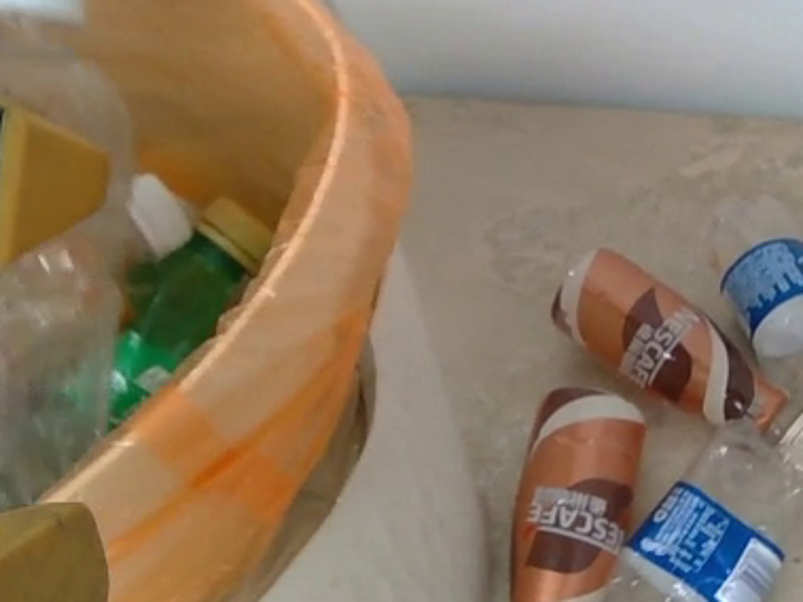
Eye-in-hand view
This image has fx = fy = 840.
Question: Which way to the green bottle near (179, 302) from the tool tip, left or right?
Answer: Left.

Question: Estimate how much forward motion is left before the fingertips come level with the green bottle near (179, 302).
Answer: 18.0 cm.

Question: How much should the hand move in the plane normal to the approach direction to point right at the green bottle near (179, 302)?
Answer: 11.8 cm to the left; 7.6 cm down.

